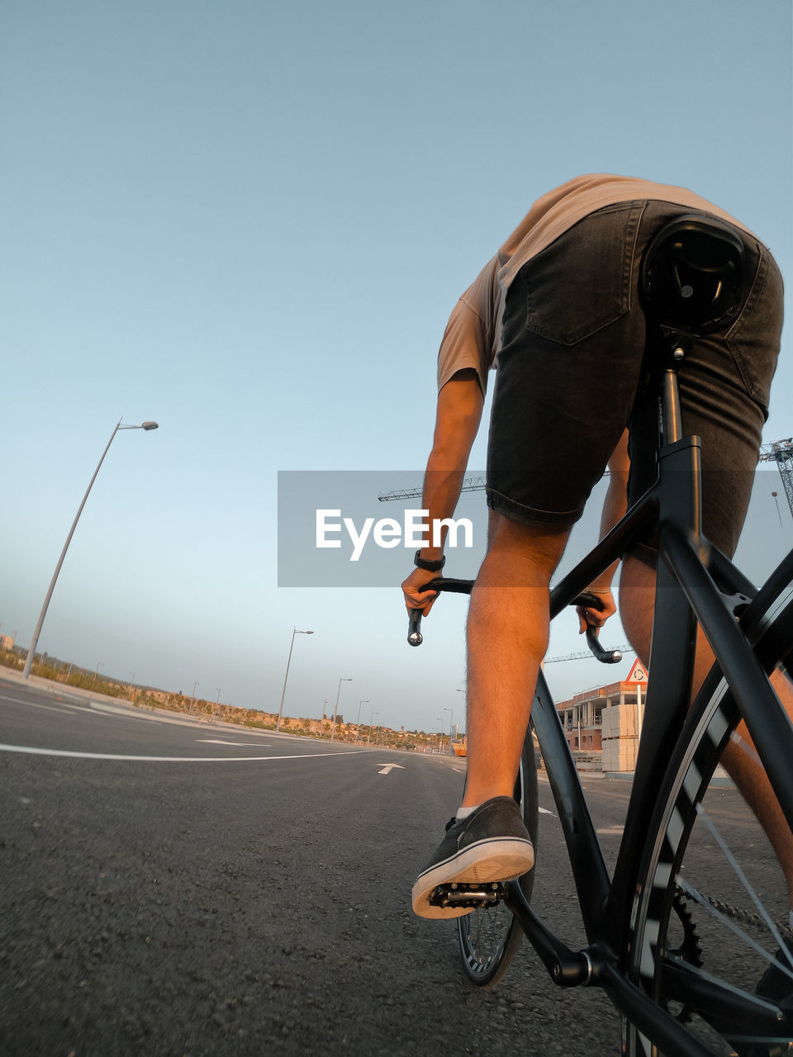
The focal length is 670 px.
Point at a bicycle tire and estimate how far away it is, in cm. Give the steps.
Location: (497, 921)
Edges: (478, 986), (531, 728)
Apparent size = sqrt((531 - 478)^2 + (986 - 728)^2) = 263 px
Actual size ≈ 63.9 cm
Distance = focal length * actual size / apparent size = 670 * 63.9 / 263 = 162.8 cm
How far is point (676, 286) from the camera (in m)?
1.291
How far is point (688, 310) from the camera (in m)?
1.311
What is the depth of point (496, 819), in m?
1.311
